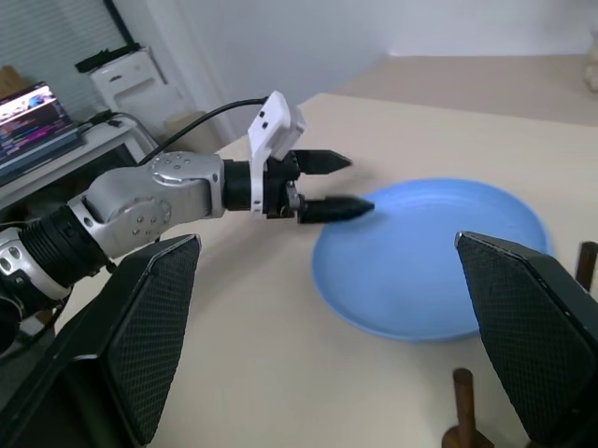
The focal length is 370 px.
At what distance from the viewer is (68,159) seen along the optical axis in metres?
1.247

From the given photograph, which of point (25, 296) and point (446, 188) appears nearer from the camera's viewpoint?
point (25, 296)

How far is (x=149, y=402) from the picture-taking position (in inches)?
2.70

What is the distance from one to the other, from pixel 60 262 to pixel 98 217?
0.141ft

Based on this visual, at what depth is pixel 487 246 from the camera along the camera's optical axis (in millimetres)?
87

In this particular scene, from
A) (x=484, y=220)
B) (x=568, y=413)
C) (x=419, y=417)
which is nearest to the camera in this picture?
(x=568, y=413)

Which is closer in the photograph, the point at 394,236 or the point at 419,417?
the point at 419,417

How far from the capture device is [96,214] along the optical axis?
28.6 centimetres

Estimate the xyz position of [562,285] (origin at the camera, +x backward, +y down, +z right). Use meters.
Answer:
(-0.067, 0.011, 0.049)

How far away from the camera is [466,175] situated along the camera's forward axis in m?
0.399

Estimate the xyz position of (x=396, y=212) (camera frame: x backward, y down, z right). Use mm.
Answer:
(-379, -12, 105)

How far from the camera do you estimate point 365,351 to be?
0.276 meters

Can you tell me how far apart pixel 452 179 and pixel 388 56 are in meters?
0.549

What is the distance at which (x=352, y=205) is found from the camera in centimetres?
36.1

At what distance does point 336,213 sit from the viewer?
35.6 cm

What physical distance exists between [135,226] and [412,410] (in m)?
0.240

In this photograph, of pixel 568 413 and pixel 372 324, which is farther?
pixel 372 324

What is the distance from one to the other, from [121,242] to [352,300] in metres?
0.194

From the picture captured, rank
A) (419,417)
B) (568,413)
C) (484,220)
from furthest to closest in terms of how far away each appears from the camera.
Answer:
(484,220) > (419,417) > (568,413)

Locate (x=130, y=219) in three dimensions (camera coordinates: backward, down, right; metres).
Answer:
(-0.286, -0.003, -0.128)

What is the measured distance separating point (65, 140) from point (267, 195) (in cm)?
131.6

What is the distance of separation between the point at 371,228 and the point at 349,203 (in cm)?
3.6

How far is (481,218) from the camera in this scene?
0.333m
